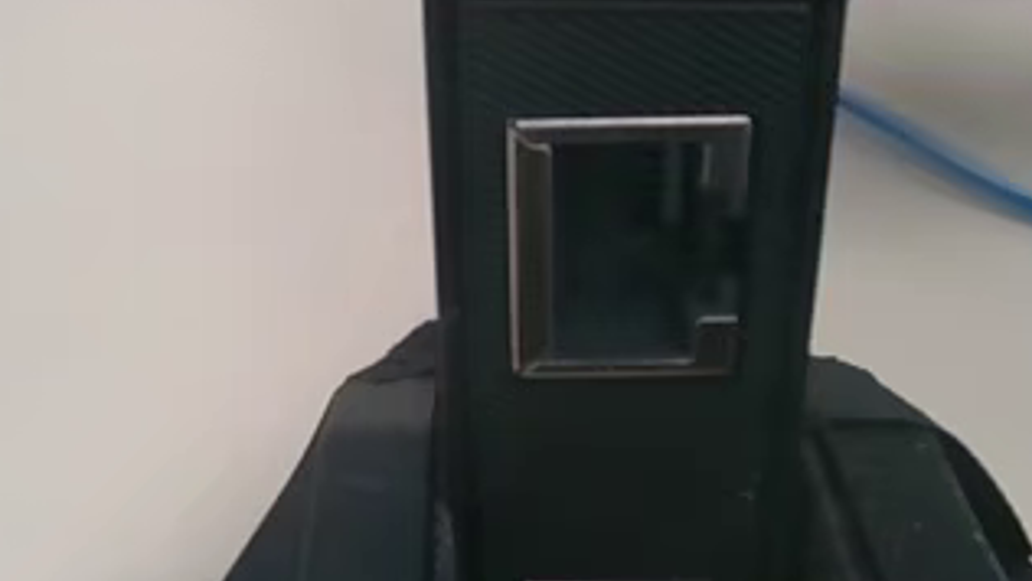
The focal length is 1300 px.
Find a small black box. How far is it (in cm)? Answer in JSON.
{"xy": [635, 17], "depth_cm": 6.6}
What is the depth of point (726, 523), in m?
0.075
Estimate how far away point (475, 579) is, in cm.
7.7
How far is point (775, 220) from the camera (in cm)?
6.9
